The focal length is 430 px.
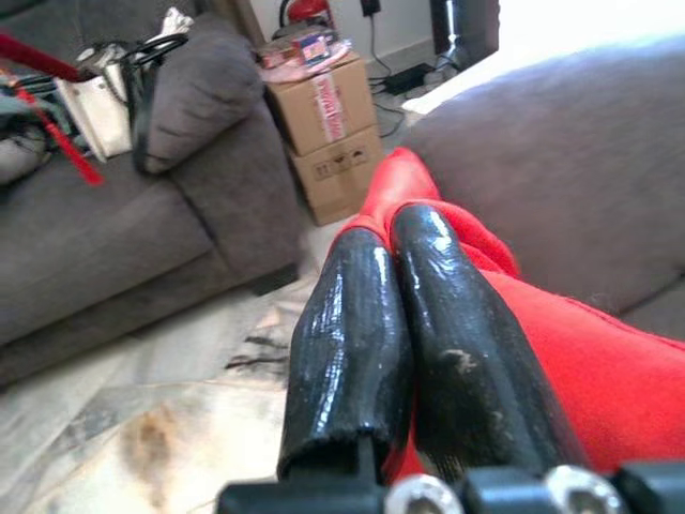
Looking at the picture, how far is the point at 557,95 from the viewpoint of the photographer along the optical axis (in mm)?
406

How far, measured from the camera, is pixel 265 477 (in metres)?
0.775

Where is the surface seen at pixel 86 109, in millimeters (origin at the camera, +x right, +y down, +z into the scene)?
(-521, -294, 874)

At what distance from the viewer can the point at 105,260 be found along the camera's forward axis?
87.7cm

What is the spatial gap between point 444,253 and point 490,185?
1.157ft

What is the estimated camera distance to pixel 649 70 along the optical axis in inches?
15.96

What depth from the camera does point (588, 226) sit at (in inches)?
14.61

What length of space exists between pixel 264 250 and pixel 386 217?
3.082ft

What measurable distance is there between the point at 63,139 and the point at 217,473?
0.736 metres

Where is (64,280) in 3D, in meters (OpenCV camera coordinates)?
(-0.566, 0.053, 0.876)

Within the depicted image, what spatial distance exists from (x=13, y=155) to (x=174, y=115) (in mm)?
368

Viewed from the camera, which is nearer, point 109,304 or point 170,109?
point 170,109

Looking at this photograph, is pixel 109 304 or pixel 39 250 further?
pixel 109 304

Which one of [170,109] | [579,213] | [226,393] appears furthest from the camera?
[226,393]

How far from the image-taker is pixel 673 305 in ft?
1.207

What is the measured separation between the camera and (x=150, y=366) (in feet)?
3.360

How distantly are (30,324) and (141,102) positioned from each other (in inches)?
21.25

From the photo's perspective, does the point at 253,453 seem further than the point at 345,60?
No

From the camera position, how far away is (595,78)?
0.409 metres

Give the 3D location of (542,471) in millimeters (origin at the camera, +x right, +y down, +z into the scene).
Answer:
(25, 28, 55)

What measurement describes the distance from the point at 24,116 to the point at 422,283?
112.6 centimetres

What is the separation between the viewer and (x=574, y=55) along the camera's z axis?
1.446 ft

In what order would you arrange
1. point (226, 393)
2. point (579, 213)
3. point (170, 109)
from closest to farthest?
point (579, 213) < point (170, 109) < point (226, 393)
